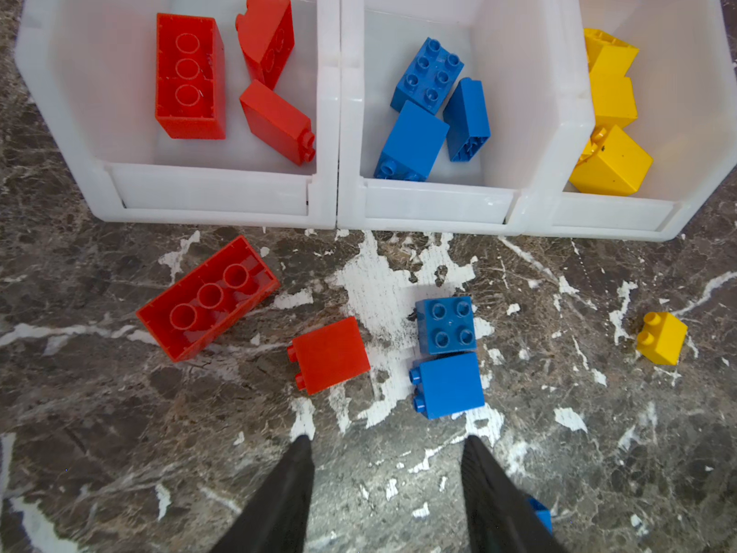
1. Suppose a half-photo thumbnail must include the yellow lego at (659, 340). Which half, right or left, should it show? Return JSON.
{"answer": "right"}
2. If you read the image row by row starting at the top edge, which of the yellow lego at (659, 340) or the square blue brick at (417, 137) comes up first? Return JSON.
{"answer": "the square blue brick"}
3. Looking at a see-through print of this image from the printed side, is the yellow lego at (659, 340) to the right or left of the square blue brick at (417, 137)? Return JSON.
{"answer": "right"}
